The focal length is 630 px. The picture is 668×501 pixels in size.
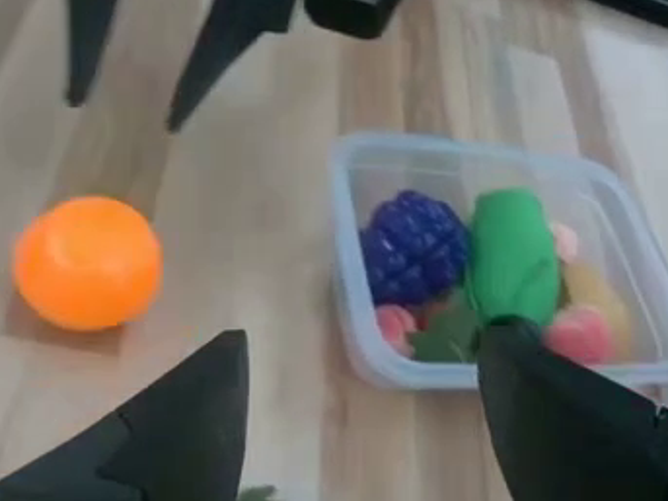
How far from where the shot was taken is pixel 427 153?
0.31m

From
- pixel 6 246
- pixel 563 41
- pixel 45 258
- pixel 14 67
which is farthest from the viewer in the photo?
pixel 563 41

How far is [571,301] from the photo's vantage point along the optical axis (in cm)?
30.5

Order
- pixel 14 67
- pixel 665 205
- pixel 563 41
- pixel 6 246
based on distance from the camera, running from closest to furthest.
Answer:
pixel 6 246, pixel 14 67, pixel 665 205, pixel 563 41

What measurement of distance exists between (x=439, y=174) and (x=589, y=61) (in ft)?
0.88

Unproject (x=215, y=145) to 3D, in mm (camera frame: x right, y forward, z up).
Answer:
(-62, 328, 55)

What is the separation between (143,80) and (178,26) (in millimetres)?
52

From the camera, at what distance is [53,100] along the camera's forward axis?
30.6 cm

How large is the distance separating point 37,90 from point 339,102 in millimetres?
168

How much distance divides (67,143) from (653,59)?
488 millimetres

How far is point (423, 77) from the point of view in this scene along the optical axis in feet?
1.38

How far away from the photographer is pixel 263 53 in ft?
1.24

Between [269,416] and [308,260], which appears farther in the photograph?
[308,260]

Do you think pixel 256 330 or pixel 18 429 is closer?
pixel 18 429

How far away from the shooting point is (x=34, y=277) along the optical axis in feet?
0.73

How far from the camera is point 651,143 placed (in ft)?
1.56

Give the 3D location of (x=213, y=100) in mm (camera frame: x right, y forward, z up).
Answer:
(-67, 344, 83)

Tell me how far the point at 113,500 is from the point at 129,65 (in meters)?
0.32

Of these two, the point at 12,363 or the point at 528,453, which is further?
the point at 12,363

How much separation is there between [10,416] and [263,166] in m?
0.17

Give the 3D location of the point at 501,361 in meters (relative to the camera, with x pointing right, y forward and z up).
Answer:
(0.025, 0.097, -0.017)

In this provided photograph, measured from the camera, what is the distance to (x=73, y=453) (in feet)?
0.21

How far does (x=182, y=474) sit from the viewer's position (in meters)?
0.07
